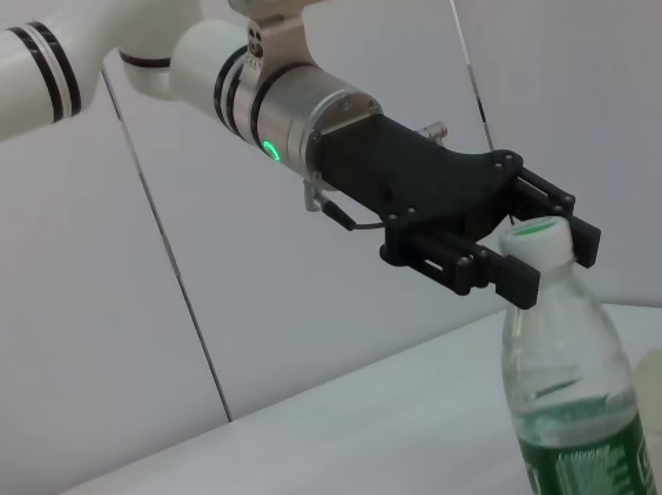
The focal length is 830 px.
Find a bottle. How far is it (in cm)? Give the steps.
Pixel: (569, 388)
Opposite edges: (514, 419), (634, 393)
Size in pixels = √((634 − 514)² + (419 − 393)²) = 123 px
True size ≈ 5.8 cm
Depth = focal length × true size / size in pixels = 830 × 5.8 / 123 = 39.1 cm
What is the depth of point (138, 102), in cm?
84.4
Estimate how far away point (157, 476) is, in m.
0.784
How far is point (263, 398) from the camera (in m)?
0.929
